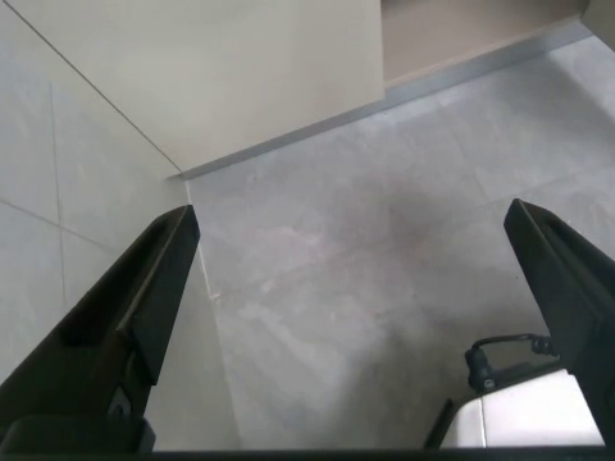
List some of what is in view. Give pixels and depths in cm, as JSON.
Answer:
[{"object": "grey floor tiles", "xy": [401, 256], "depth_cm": 73.2}]

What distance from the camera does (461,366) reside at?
2.151ft

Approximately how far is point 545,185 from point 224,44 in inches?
23.05

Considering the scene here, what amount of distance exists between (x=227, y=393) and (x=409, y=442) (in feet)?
0.994

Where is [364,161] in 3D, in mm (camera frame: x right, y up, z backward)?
(110, 132, -806)

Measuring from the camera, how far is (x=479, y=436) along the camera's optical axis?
1.364ft

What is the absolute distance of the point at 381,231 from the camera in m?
0.754

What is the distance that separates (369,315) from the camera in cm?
70.8

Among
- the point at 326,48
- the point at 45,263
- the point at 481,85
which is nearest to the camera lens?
the point at 45,263

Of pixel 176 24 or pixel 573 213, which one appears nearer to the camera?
pixel 176 24

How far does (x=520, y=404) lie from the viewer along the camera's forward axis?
41.3 centimetres

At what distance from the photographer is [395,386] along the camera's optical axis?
66.4 cm

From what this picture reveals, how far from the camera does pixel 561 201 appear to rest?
717 millimetres

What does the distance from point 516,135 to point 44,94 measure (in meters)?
0.754

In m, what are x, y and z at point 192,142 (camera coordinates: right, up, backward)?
(-0.187, 0.143, -0.692)

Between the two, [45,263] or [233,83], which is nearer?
[45,263]

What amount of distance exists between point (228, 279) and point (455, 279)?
40.0 centimetres

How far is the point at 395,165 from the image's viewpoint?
79.3 centimetres
